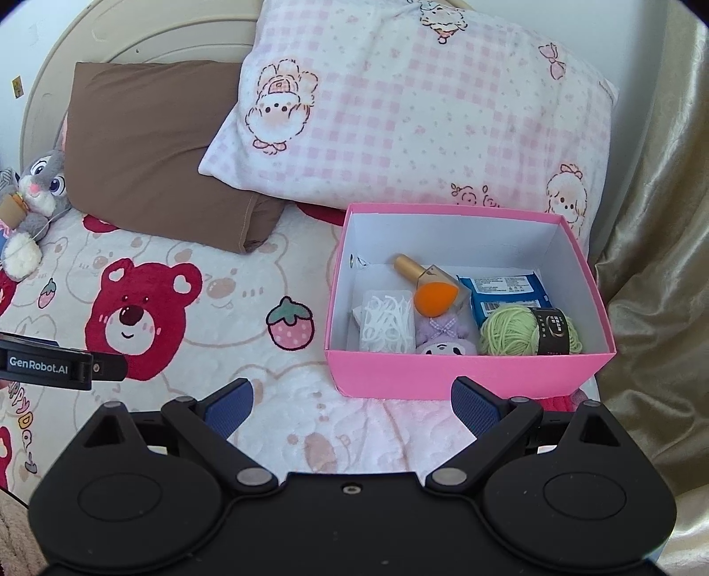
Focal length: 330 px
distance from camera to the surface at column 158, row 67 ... 45.9cm.
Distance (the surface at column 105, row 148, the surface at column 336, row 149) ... 50.6cm.
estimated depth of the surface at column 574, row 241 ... 33.4cm.
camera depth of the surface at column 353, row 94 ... 40.4cm.
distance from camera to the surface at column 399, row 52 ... 37.6cm.
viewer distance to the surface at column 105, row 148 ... 48.5cm.
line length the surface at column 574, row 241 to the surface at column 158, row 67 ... 80.2cm.
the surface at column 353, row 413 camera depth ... 35.3cm.
